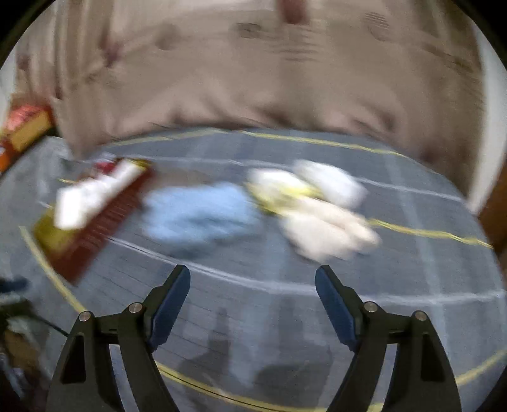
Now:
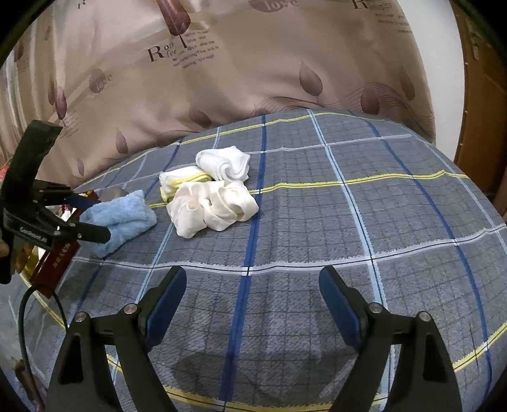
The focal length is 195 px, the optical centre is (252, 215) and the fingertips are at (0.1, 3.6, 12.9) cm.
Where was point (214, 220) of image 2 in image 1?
[340, 248]
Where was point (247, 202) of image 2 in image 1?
[370, 237]
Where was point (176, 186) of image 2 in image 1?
[289, 195]
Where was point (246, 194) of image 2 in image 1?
[367, 228]
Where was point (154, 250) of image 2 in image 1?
[261, 263]
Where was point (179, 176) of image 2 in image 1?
[286, 183]
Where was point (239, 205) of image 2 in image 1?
[364, 238]
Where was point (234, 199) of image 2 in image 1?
[359, 231]
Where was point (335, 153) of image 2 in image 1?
[412, 200]
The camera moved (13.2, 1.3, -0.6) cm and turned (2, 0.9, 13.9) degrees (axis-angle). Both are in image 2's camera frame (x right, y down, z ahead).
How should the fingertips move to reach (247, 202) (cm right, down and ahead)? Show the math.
Same point in image 1: (370, 237)
Lens distortion: too large to triangulate
Depth by eye ~ 18.8 cm
Right of the camera = (x - centre x) * depth / focal length = (247 - 252) * 18.8 / 195 = -0.5 cm
Down from the camera = (y - centre y) * depth / focal length = (202 - 215) * 18.8 / 195 = -1.3 cm
Offset = (right, down, depth) - fingertips = (-0.5, -1.3, 18.8) - (0.1, 3.6, 12.9) = (-0.6, -4.9, 5.9) cm
Between the fingers? no
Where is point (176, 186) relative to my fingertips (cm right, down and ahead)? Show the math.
Same point in image 1: (289, 195)
Lens distortion: small
Without the rotation = (289, 195) rotated by (-2, -0.9, -13.9) degrees = (281, 194)
Disparity in x = 281 - 176 = 105 px
Pixels from centre = 281 - 252 = 29 px
Depth = (focal length * move right - pixels from centre * move ahead) / disparity = (195 * 13.2 - 29 * (-0.6)) / 105 = (2574 - (-17.4)) / 105 = 2591.4 / 105 = 24.7 cm
Right of the camera ~ -10.3 cm
Down from the camera ~ -4.0 cm
Offset = (right, down, depth) - fingertips = (-10.3, -4.0, 24.7) - (0.1, 3.6, 12.9) = (-10.4, -7.6, 11.8) cm
Between the fingers? no
